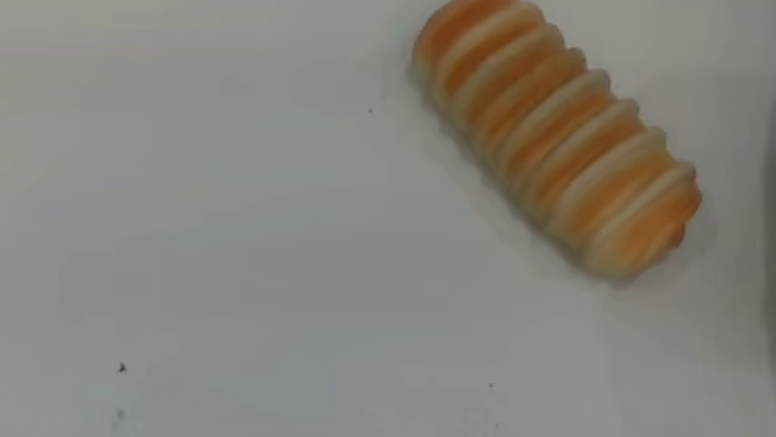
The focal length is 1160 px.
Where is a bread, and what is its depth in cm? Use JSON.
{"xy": [588, 172], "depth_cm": 47.9}
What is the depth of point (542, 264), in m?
0.505
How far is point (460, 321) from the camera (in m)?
0.495
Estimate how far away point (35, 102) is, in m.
0.529
